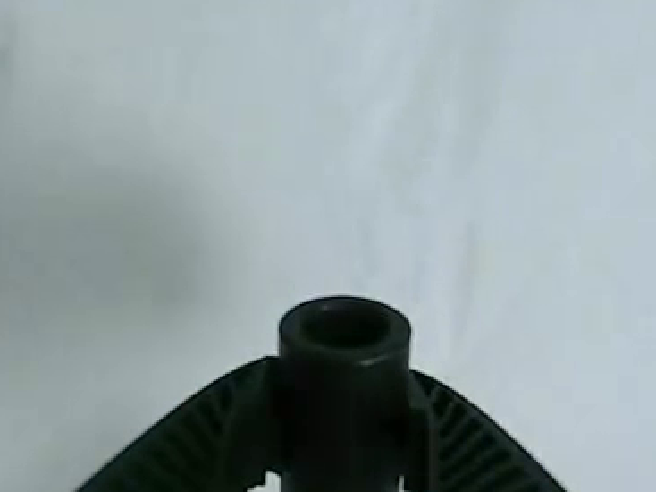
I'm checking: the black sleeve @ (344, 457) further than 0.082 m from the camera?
yes
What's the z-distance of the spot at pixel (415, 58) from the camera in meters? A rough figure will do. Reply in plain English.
Somewhere near 0.19 m.
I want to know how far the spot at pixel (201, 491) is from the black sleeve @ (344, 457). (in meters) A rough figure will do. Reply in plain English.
Straight line: 0.03 m.
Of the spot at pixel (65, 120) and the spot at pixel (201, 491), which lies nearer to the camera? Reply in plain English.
The spot at pixel (201, 491), it seems.
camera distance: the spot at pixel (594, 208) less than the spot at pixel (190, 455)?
no
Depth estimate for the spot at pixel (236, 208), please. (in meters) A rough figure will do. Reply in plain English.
Roughly 0.18 m from the viewpoint.
